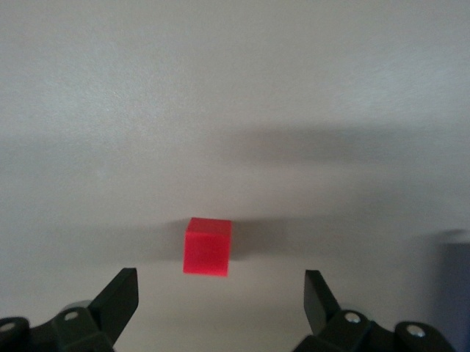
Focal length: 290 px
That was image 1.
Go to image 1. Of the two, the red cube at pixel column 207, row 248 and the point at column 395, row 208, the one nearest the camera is the red cube at pixel column 207, row 248.
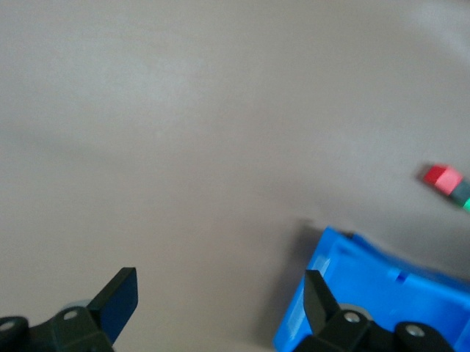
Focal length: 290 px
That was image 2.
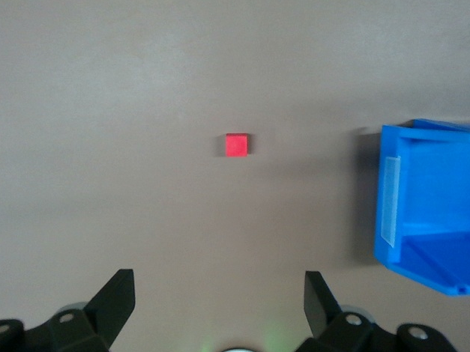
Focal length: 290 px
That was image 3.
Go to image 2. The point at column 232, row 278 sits 523 millimetres from the camera.
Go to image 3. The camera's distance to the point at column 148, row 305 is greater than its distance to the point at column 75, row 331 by 500 millimetres.
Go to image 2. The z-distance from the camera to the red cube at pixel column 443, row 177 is 475 millimetres.
